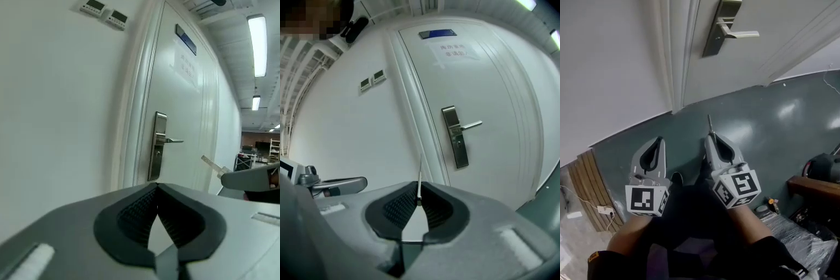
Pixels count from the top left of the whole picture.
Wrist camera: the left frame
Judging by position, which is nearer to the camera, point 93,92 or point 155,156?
point 93,92

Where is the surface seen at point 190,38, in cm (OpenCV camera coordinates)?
(37.2, -81.1, 59.0)

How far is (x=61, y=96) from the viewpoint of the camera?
0.264m

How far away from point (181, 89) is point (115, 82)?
0.413 metres

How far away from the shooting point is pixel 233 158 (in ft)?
7.606

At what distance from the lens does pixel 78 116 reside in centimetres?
30.2

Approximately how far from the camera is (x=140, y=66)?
38.5 cm

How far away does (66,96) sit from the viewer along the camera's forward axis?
271 mm

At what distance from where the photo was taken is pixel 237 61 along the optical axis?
3.826ft

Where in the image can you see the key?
(213,166)

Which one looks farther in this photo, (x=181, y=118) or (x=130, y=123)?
(x=181, y=118)

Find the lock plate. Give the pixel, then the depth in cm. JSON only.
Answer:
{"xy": [159, 145], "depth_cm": 51.1}

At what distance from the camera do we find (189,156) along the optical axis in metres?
0.708

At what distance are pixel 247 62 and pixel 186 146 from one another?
2174 mm

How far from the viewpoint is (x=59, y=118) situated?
0.889ft

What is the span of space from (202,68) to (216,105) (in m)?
0.466

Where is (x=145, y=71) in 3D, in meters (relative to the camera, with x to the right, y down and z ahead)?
(0.015, -0.288, 0.406)

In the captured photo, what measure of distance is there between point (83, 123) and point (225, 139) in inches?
71.79
